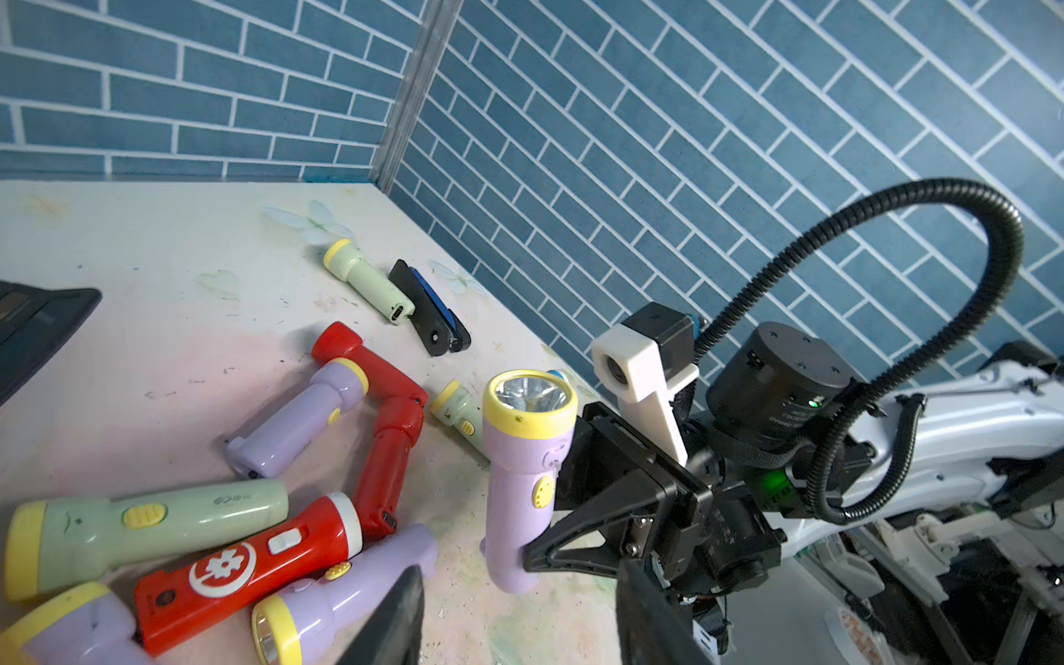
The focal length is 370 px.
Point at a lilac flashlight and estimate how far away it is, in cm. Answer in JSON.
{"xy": [521, 455], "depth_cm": 17.8}
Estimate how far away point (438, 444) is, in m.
0.410
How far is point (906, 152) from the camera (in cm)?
47.5
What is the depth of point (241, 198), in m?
0.481
